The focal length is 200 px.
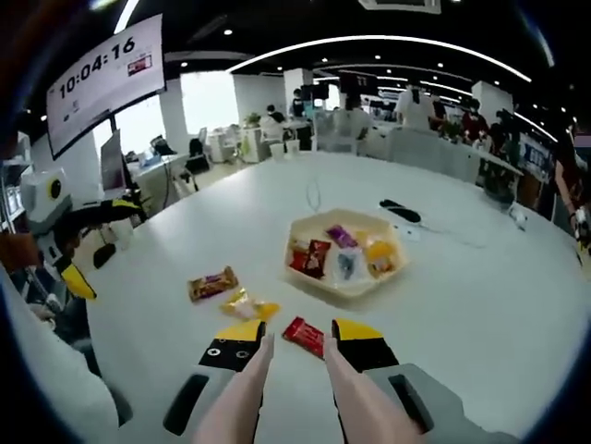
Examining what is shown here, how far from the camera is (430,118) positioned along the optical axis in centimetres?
161.2

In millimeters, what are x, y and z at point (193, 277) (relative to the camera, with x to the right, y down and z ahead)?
(-193, 89, 313)

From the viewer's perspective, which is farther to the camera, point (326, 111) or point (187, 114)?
point (187, 114)

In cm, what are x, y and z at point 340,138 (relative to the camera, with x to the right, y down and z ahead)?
(45.1, -99.7, 195.3)

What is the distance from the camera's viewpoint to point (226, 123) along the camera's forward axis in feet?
15.328

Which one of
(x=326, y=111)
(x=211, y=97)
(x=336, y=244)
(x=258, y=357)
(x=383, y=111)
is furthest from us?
(x=383, y=111)

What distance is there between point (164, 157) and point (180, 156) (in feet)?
1.826

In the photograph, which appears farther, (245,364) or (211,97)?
(211,97)

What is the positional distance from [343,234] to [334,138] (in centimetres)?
194.8

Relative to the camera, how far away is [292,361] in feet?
0.633

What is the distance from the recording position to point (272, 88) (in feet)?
17.477

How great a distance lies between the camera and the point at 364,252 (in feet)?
1.042

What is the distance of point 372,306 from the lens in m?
0.248

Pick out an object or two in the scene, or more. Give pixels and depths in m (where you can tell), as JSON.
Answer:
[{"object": "beige hexagonal tray", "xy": [356, 286], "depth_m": 0.268}, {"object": "yellow-wrapped snack", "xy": [249, 304], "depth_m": 0.244}, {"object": "brown-wrapped snack", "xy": [211, 284], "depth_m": 0.276}, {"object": "red bar", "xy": [304, 335], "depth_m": 0.211}, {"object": "cable", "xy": [399, 211]}]

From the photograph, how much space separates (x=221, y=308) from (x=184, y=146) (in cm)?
508.7

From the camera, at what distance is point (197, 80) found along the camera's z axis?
3.455 metres

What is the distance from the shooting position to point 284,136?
3278 millimetres

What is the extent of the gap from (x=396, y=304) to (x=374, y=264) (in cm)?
7.9
